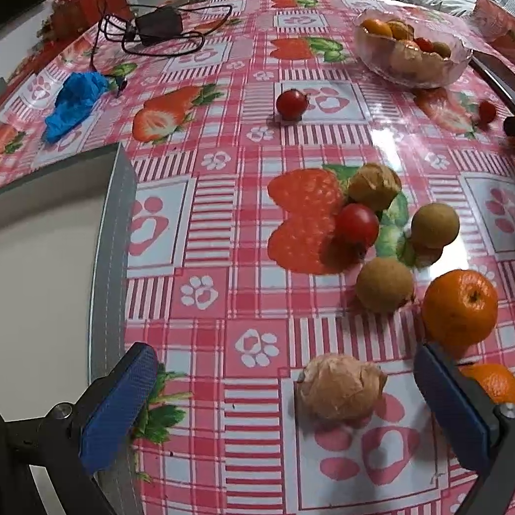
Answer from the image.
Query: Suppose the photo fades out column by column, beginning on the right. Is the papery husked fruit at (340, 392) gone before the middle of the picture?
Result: yes
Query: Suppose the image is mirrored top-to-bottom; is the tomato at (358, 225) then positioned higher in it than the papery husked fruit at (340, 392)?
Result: no
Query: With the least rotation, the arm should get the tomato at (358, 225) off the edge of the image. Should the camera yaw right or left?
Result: left
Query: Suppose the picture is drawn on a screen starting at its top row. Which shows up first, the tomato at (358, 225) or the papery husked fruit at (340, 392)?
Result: the tomato
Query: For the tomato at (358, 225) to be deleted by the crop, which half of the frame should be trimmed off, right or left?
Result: right
